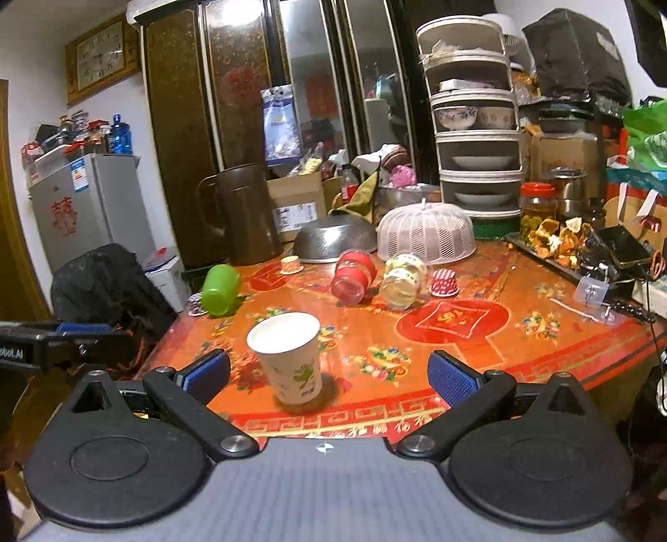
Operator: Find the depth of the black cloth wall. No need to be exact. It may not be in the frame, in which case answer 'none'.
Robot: none
Operator: Which one is deeper in the image, the point at (572, 144) or the point at (394, 128)?
Robot: The point at (394, 128)
Operator: Find an upright paper cup. Give the pixel, then the depth in centimeters. It may not be in the frame, in which case answer 'none'.
Robot: (290, 359), 27 cm
Operator: Work out how far the point at (413, 154) is from the camera's viewpoint. No need to be exact.
Robot: 134 cm
